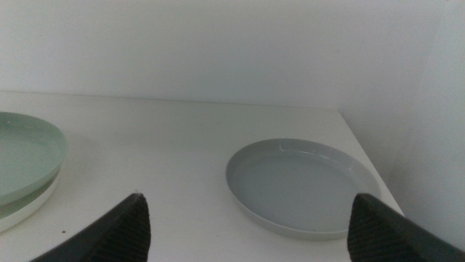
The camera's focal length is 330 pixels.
Q: How far forward until the jaws are level with the white bowl at [26, 204], in millimetres?
A: 203
Q: In this image, is the green bowl at [21, 157] less than 1000 mm from the tips of the fingers? Answer yes or no.
A: yes
Q: How far is the grey bowl at [301, 181] from where the fingertips are, in millimetres?
A: 314
